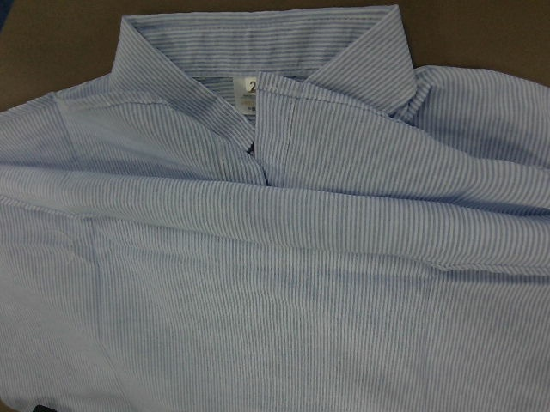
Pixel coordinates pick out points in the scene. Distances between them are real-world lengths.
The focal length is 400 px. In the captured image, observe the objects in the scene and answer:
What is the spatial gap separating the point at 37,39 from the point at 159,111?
0.093 meters

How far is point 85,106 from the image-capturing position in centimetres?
27.4

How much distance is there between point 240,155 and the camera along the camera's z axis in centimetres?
26.7

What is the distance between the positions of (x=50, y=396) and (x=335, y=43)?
432 mm

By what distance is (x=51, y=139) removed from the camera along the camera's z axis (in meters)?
0.289

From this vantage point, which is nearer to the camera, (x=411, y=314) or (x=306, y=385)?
(x=411, y=314)

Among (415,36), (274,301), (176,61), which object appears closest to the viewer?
(415,36)

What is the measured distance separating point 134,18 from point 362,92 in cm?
14.8

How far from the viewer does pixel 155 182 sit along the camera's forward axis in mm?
280

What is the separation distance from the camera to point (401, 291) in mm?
276

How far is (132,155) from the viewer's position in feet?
0.930

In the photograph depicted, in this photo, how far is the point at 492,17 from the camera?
21.4cm

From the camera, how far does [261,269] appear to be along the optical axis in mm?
292

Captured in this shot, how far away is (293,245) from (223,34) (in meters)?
0.141

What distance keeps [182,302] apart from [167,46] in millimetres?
191

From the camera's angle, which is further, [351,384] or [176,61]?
[351,384]

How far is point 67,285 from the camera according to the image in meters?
0.344

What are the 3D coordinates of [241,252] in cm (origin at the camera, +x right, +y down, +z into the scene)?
(-2.5, 3.5, 28.9)

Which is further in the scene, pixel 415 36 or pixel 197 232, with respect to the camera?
pixel 197 232

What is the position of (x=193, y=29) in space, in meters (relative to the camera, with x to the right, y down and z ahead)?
(-0.051, -0.108, 0.244)

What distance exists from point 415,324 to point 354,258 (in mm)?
66

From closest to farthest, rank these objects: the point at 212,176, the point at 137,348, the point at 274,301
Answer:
the point at 212,176 → the point at 274,301 → the point at 137,348

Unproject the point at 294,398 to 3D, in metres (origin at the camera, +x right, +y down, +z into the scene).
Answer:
(0.015, 0.159, 0.325)
